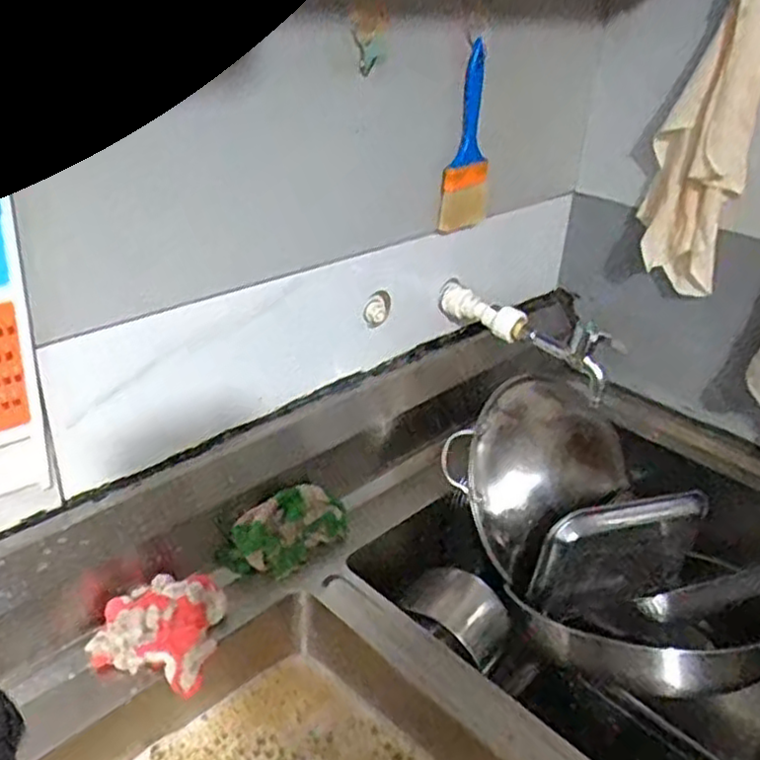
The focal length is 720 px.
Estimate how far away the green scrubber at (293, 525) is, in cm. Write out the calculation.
Opposite edges: (230, 569), (336, 499)
Real size across the line of sight ~ 13.4 cm
Size in pixels = sqrt((336 - 230)**2 + (569 - 499)**2) = 127 px
Distance from the camera = focal length * real size / size in pixels = 720 * 13.4 / 127 = 76.0 cm
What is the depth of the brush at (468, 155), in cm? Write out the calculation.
Opposite edges: (479, 36), (460, 230)
Real size across the line of sight ~ 22.6 cm
Size in pixels = sqrt((479 - 460)**2 + (230 - 36)**2) = 195 px
Distance from the camera = focal length * real size / size in pixels = 720 * 22.6 / 195 = 83.4 cm
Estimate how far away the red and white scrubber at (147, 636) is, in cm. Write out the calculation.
Opposite edges: (210, 576), (173, 690)
Real size across the line of sight ~ 10.9 cm
Size in pixels = sqrt((210 - 173)**2 + (690 - 576)**2) = 120 px
Distance from the camera = focal length * real size / size in pixels = 720 * 10.9 / 120 = 65.4 cm
